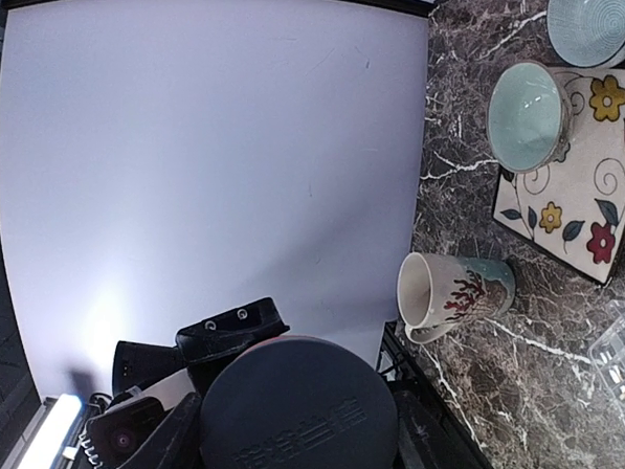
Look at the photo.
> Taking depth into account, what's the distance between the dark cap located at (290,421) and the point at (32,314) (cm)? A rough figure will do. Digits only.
91
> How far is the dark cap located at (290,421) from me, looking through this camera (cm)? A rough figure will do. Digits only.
8
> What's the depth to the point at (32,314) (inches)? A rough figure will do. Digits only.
26
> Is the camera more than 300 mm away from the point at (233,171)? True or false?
true
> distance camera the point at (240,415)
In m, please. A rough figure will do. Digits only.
0.08
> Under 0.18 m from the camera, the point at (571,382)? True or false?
false
